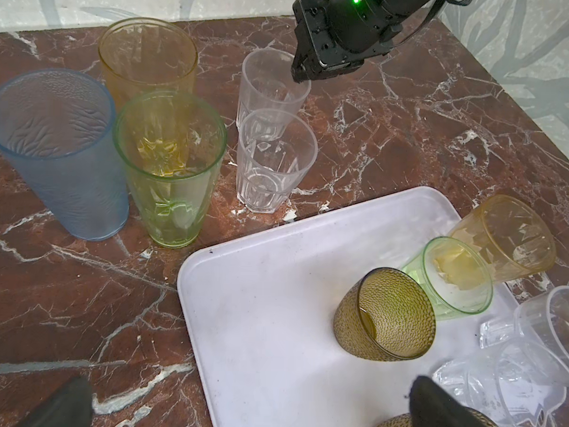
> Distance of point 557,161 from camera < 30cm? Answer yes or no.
No
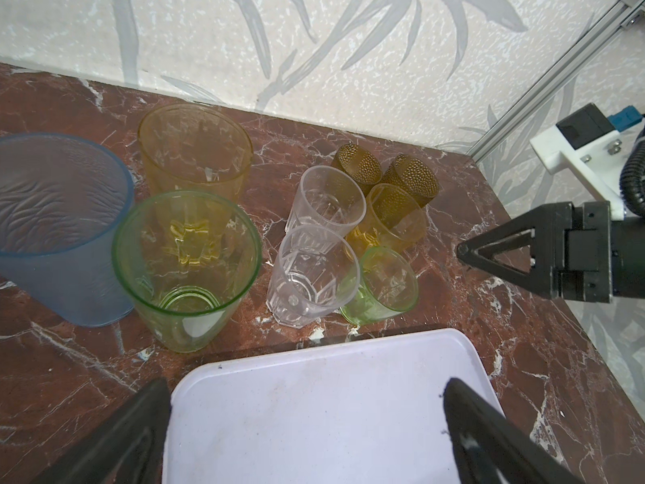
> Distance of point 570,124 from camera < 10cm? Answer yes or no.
No
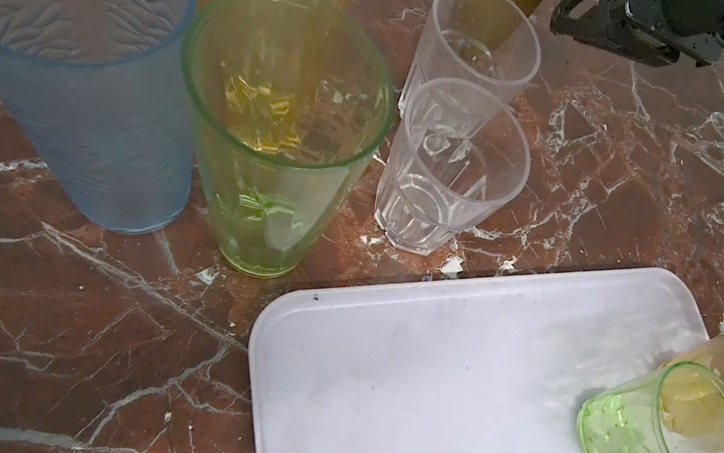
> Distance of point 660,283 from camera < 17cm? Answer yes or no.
No
